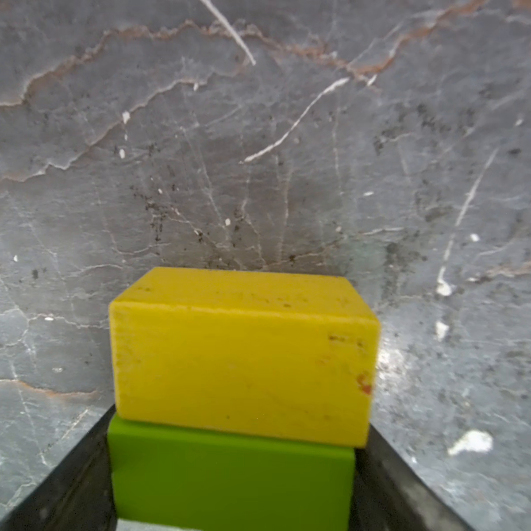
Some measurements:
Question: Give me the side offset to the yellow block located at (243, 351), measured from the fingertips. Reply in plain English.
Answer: It's 0.003 m to the right.

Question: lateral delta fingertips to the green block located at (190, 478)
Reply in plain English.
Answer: It comes to 0.009 m to the left.

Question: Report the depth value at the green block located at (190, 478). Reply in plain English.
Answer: Depth: 0.071 m.

